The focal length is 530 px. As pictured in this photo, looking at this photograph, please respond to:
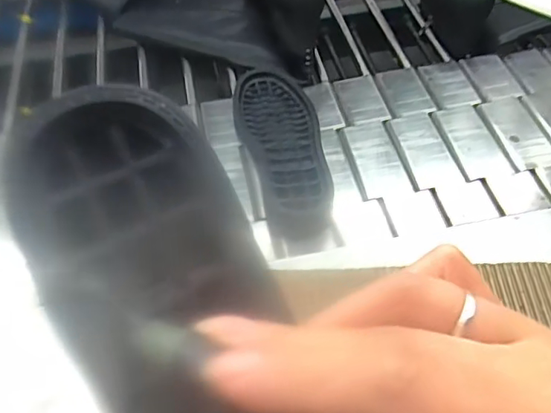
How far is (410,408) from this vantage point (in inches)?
4.19

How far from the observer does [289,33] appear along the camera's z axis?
0.773 meters

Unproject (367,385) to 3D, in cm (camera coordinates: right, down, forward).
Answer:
(1.9, 3.7, 11.0)

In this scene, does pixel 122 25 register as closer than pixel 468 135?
No

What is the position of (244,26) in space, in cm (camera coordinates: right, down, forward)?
(-4.9, -28.5, 84.5)

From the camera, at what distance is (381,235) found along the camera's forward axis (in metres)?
0.604

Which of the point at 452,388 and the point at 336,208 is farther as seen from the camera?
the point at 336,208

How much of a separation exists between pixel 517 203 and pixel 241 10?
538 millimetres

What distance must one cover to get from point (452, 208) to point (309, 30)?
326 millimetres

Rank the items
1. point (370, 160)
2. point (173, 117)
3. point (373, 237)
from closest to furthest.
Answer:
point (173, 117) < point (373, 237) < point (370, 160)

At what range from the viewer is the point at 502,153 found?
671 millimetres

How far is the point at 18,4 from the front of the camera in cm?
93.8

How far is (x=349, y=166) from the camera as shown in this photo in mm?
665

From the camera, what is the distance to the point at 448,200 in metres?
0.625

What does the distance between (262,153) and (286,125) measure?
7.1cm

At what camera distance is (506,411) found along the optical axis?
0.107m

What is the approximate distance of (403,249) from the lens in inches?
23.10

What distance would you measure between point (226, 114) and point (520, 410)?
645 mm

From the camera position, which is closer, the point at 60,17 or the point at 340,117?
the point at 340,117

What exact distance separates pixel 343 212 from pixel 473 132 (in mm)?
219

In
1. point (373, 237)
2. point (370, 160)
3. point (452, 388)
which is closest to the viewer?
point (452, 388)

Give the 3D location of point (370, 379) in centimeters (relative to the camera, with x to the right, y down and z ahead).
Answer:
(2.0, 3.6, 11.0)

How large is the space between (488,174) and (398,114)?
0.145m
